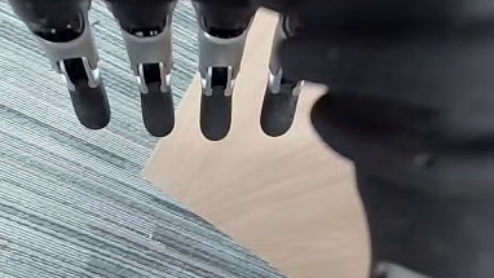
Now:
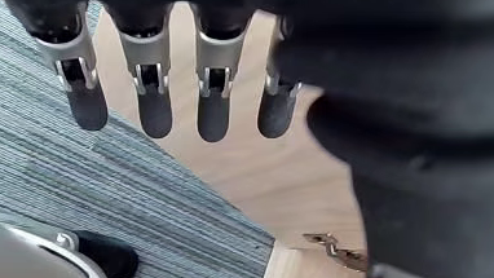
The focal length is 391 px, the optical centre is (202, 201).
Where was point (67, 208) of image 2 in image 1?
out of view
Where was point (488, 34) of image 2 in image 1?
on the gripper
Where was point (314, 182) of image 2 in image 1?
hidden
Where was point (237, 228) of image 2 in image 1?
out of view
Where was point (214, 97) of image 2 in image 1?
on the gripper
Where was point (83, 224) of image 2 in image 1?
out of view
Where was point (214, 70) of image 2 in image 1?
on the gripper
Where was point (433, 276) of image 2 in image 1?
on the gripper
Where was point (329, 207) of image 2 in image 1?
out of view
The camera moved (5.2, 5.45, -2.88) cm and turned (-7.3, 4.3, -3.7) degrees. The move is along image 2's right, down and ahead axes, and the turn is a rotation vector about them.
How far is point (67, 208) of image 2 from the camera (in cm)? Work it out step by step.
In image 1: out of view, so can't triangulate
Depth ≈ 58.6 cm
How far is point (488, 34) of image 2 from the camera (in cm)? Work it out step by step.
In image 1: it moves with the camera, so can't triangulate
Depth ≈ 3.7 cm
